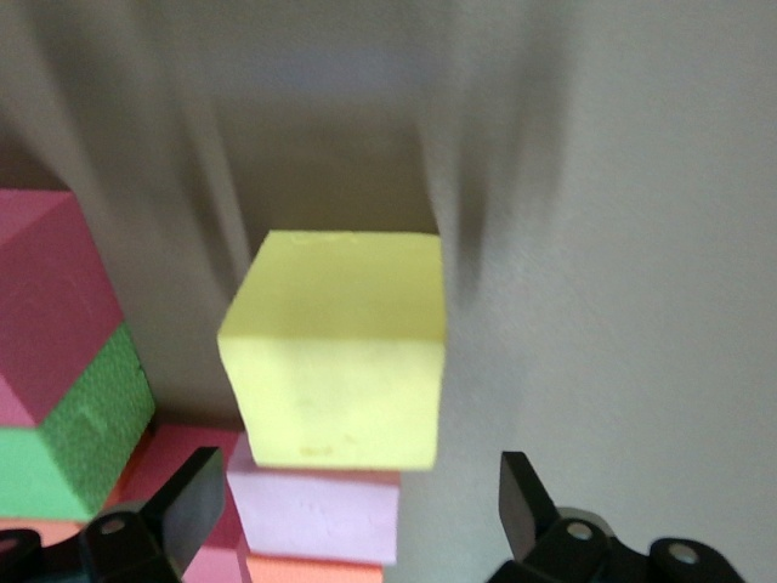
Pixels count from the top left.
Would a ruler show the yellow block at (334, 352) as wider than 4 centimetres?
yes
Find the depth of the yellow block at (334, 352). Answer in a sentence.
Along the camera's viewing axis, the yellow block at (334, 352) is 13 centimetres out.
